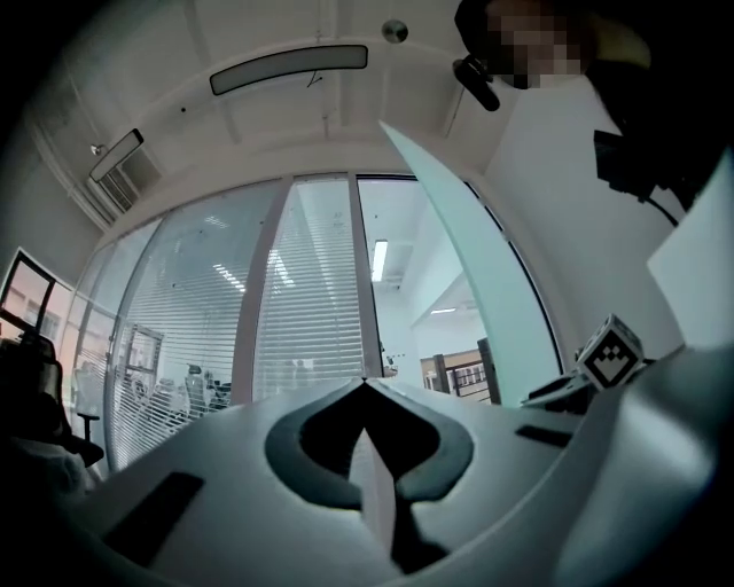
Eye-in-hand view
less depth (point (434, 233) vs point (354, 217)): point (354, 217)
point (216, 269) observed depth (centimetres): 67.8
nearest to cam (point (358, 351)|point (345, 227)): point (358, 351)
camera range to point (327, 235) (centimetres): 78.6
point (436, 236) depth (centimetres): 265.2
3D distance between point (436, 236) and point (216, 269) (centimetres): 283.6
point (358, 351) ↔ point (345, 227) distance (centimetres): 58.0
